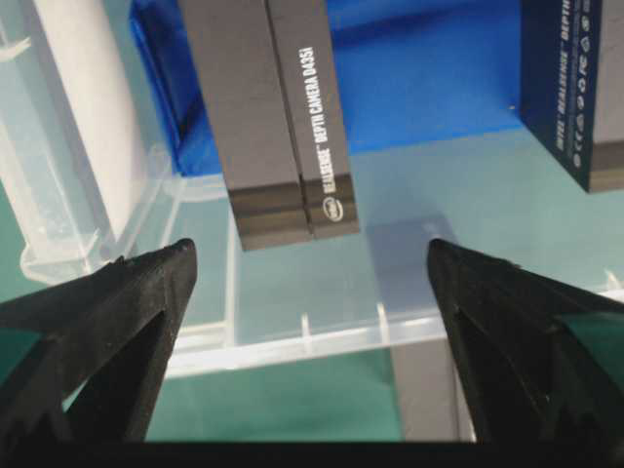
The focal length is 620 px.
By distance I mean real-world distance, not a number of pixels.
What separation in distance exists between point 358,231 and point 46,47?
0.465ft

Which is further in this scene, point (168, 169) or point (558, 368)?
point (168, 169)

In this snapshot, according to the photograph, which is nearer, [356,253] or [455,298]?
[455,298]

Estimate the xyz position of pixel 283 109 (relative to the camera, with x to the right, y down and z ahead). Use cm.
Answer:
(-1.1, -4.4, 24.4)

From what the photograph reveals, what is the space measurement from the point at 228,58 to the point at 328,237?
0.286 ft

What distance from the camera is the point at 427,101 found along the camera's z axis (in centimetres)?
33.9

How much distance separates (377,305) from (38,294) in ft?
0.506

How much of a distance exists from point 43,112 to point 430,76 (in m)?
0.205

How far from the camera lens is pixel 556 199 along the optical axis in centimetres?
29.9

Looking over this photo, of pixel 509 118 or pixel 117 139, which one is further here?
pixel 509 118

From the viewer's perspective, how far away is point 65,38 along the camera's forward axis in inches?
8.59

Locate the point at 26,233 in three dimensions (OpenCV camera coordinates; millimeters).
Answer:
(-96, 4, 209)

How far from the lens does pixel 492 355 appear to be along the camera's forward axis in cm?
13.5

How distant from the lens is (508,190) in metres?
0.311

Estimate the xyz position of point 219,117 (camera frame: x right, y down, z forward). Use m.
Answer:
(-0.036, -0.041, 0.244)

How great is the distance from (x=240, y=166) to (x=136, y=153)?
0.178 feet

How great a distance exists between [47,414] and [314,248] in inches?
8.29

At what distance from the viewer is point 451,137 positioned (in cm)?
35.0

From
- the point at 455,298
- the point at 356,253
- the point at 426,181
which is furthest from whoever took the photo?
the point at 426,181

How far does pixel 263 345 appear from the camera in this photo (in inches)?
9.43

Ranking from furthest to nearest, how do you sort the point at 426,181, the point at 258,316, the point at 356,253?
the point at 426,181 → the point at 356,253 → the point at 258,316

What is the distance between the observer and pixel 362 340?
0.793 ft

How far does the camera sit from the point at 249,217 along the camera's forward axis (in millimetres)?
265
